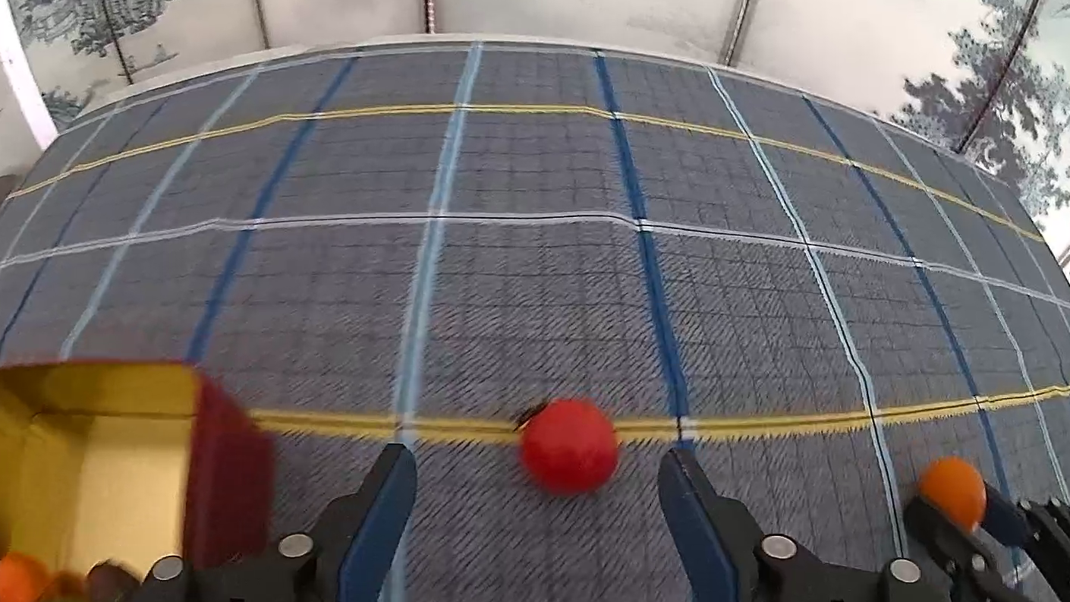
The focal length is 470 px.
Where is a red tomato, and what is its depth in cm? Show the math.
Pixel: (569, 442)
Edges: (520, 447), (618, 447)
Span in pixels = 618 - 520 = 98 px
Physical span ≈ 3.1 cm
Distance from the camera = focal length × physical span / span in pixels = 470 × 3.1 / 98 = 14.9 cm
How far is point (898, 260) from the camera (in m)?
0.240
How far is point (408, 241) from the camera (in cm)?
21.2
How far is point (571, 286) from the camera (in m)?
0.203
